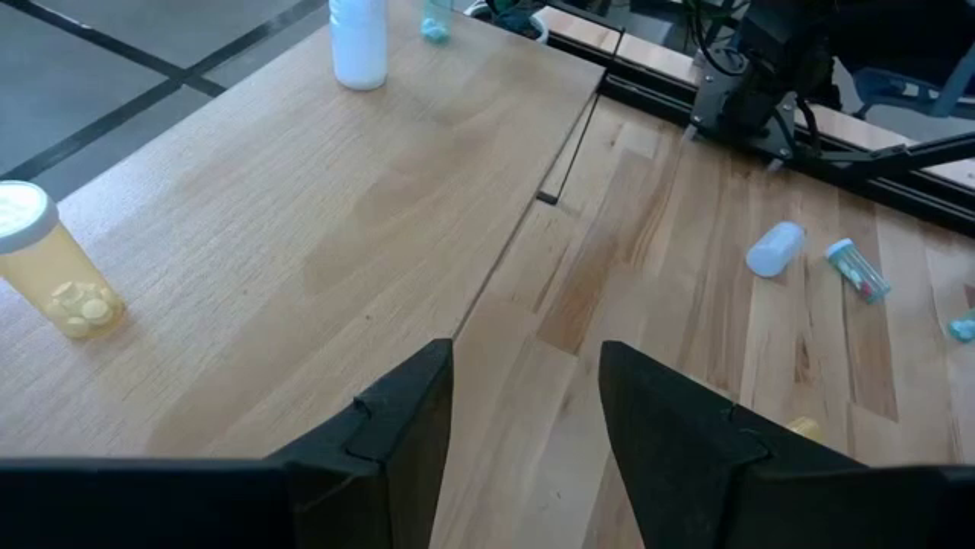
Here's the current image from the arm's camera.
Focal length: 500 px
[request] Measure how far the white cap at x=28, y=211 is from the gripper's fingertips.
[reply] about 16.5 centimetres
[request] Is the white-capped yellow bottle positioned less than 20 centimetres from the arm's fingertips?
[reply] yes
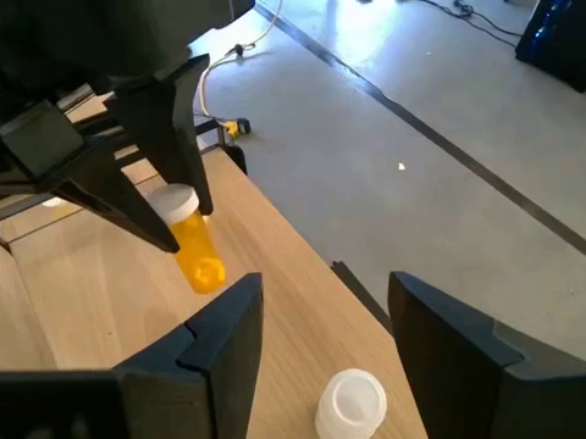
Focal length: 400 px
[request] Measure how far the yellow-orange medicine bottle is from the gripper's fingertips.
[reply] about 12.3 centimetres
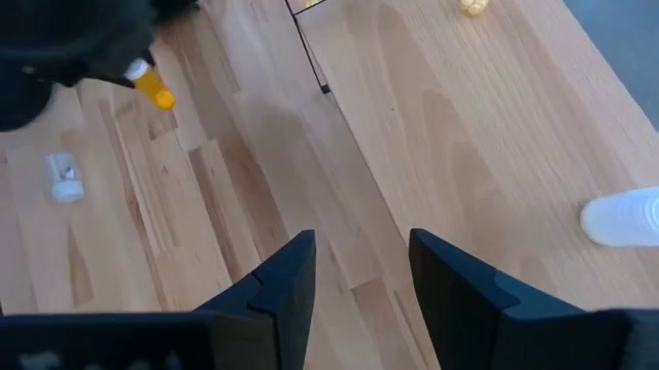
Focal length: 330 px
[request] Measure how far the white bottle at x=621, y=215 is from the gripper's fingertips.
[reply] about 17.6 centimetres
